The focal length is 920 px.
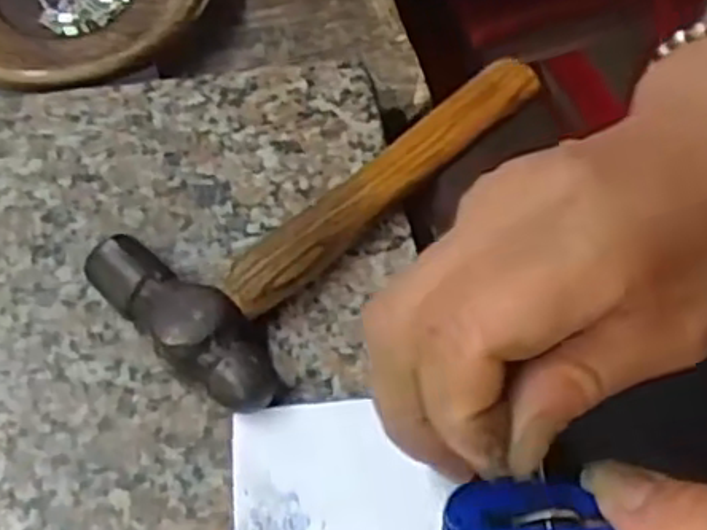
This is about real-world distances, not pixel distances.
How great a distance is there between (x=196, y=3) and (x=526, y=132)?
0.809m

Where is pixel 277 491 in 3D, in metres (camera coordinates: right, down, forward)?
(-0.020, 0.059, 0.238)

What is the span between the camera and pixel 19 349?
0.262m

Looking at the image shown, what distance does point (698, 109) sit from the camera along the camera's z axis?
0.241 metres

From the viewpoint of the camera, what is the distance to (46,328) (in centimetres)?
26.6

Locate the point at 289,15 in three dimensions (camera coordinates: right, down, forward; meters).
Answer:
(-0.026, -0.100, 0.378)

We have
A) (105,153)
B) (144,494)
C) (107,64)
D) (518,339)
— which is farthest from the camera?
(107,64)

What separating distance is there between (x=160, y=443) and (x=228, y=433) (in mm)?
18

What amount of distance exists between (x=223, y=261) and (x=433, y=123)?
0.079 m

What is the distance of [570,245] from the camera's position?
19.2 cm

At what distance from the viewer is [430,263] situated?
0.693ft

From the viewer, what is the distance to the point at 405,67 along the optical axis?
1.195 feet

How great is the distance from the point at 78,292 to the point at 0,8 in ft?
0.507

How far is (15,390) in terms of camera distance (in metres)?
0.256

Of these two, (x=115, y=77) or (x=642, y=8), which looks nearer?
(x=115, y=77)

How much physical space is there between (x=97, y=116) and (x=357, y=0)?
0.131 meters

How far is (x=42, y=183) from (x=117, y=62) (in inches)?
2.47

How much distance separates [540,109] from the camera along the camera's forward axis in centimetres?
112.4

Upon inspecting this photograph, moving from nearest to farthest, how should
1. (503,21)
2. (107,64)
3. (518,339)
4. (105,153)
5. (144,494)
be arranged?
(518,339), (144,494), (105,153), (107,64), (503,21)

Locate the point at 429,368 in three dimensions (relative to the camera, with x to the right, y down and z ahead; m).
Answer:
(0.016, 0.022, 0.198)

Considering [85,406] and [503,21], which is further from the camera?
[503,21]

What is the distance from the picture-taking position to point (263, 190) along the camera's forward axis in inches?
11.56
